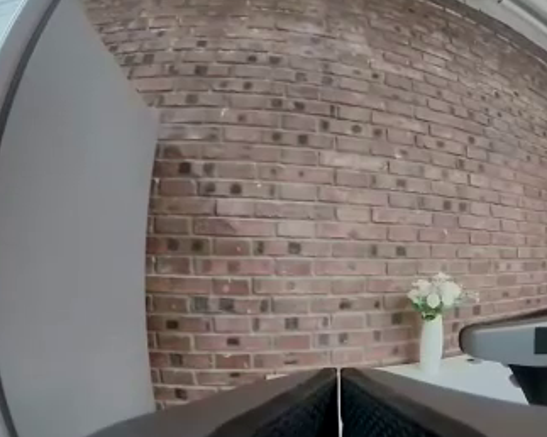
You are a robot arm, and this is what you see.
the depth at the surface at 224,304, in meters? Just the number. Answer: 0.774
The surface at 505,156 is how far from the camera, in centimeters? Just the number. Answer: 85.9
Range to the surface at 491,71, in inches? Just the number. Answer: 36.4
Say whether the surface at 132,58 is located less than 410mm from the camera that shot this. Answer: no
